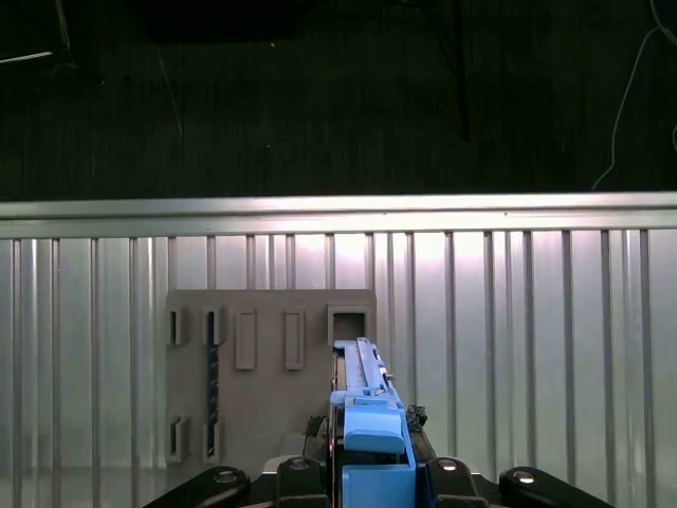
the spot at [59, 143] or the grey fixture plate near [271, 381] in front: grey fixture plate near [271, 381]
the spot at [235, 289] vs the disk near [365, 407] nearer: disk near [365, 407]
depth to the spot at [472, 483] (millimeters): 102
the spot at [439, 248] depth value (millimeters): 420
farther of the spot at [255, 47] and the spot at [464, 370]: spot at [255, 47]
